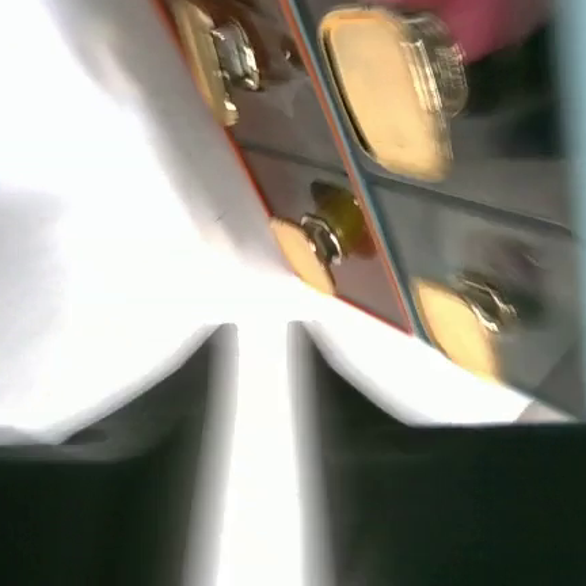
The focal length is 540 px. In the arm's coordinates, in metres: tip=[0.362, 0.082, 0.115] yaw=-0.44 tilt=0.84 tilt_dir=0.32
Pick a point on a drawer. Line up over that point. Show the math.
Drawer: at (288, 185)
Going straight down, the gripper lands at: (128, 256)
Offset right in the image ≈ 0.053 m
Offset up in the image ≈ 0.027 m
Image right, in the arm's axes = (cos(yaw), sin(yaw)) = (cos(-0.44), sin(-0.44)) = (0.905, -0.426)
Image up, in the arm's axes = (-sin(yaw), cos(yaw)) = (0.426, 0.905)
Move = offset right * image right + offset up * image up = 0.053 * (0.905, -0.426) + 0.027 * (0.426, 0.905) = (0.059, 0.002) m
Goal = tip + move = (0.362, 0.082) + (0.059, 0.002) = (0.421, 0.084) m
Length of the move = sqrt(0.059^2 + 0.002^2) = 0.059 m
Lined up already (within 0.02 m)? 0.059 >= 0.02, so no
